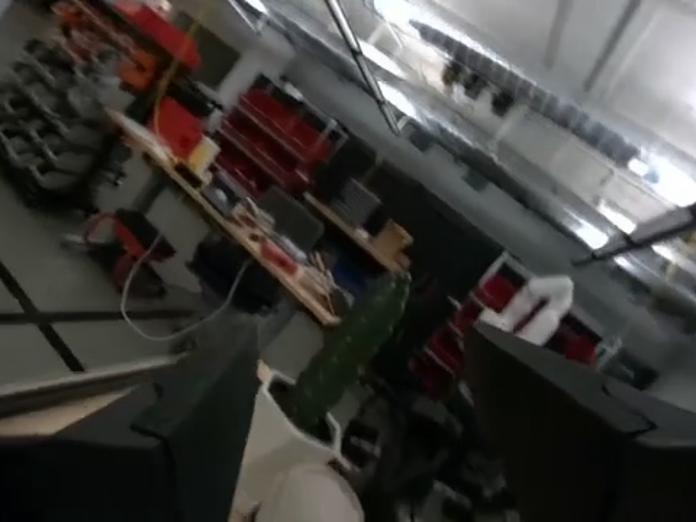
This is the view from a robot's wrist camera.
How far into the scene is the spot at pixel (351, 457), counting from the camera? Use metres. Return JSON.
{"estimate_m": 0.65}
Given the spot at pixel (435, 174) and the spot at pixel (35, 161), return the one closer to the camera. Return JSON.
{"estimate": "spot at pixel (35, 161)"}
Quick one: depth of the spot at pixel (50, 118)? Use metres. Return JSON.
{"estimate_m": 2.95}
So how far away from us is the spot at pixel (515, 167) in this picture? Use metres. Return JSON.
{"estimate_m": 4.83}
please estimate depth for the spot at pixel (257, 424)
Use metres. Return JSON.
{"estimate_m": 0.59}
